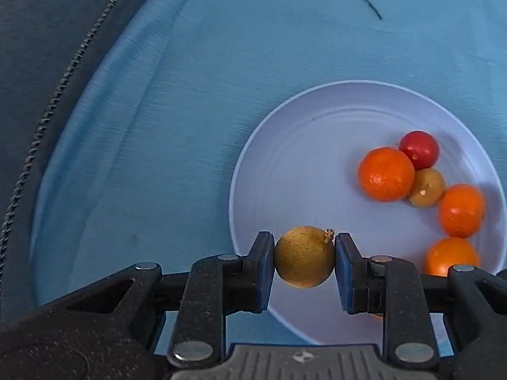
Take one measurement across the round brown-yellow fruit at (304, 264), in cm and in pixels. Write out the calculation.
True span ≈ 2.2 cm
Edges: (304, 226), (304, 288)
Apparent span = 288 - 226 = 62 px
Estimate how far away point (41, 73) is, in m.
0.21
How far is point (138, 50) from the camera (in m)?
0.29
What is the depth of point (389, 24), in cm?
34.2
